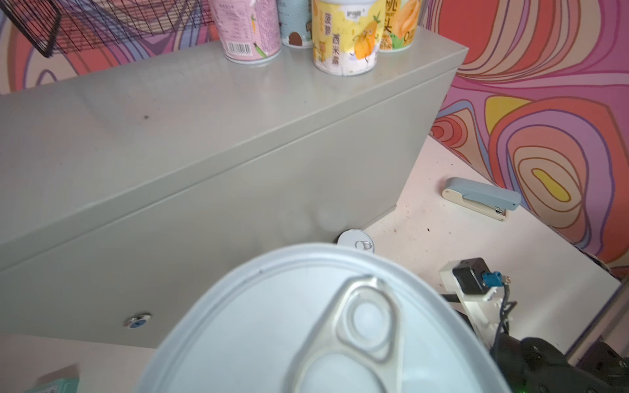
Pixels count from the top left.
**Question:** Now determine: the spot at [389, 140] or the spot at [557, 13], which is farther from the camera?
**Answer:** spot at [557, 13]

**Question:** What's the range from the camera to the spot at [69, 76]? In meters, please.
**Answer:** 0.389

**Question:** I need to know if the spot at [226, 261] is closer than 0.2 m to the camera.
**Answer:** No

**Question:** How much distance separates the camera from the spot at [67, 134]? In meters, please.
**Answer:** 0.195

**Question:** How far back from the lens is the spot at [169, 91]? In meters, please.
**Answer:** 0.231

